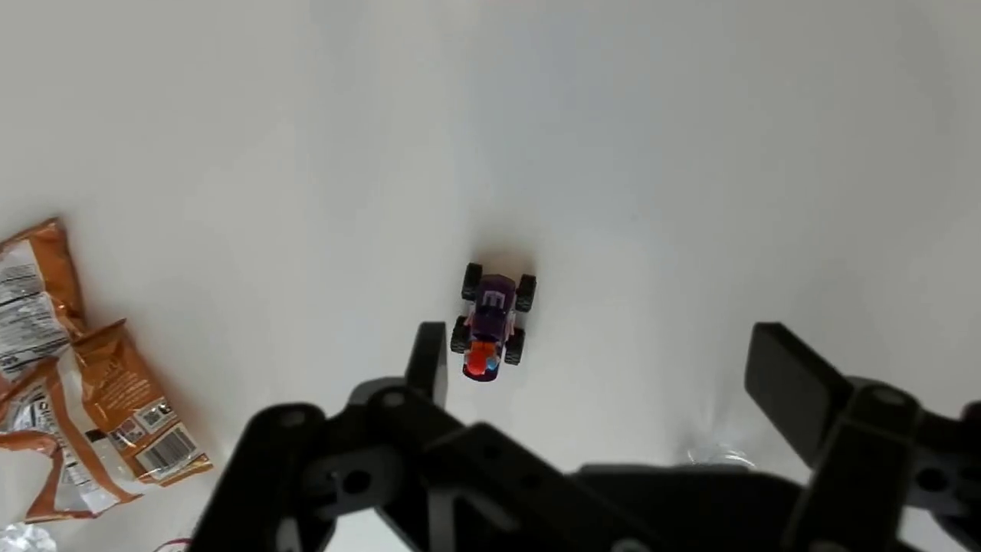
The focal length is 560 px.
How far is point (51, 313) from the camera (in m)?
0.458
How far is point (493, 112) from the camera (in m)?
0.407
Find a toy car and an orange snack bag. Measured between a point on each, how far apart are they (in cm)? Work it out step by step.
Toy car: at (499, 297), depth ≈ 37.6 cm
Orange snack bag: at (86, 412), depth ≈ 42.1 cm
Gap across the image ≈ 32.0 cm
Depth gap = 42.1 - 37.6 = 4.5 cm
Total distance = √(gap across the image² + depth gap²) = √(32.0² + 4.5²) = 32.3 cm
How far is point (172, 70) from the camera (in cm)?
42.8
